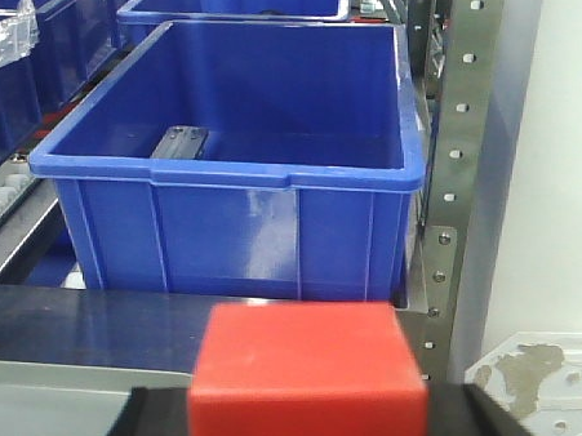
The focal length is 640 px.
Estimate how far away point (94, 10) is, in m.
1.193
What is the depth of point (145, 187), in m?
0.576
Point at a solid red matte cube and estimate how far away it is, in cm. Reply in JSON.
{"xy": [307, 394], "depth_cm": 8.4}
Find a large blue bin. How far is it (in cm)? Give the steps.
Pixel: (291, 209)
Edges: (31, 155), (422, 164)
Size in pixels = √((422 - 31)² + (164 - 155)²) = 391 px
True size ≈ 34.7 cm
Distance = focal length · true size / size in pixels = 640 · 34.7 / 391 = 56.8 cm
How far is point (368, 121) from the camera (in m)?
0.989
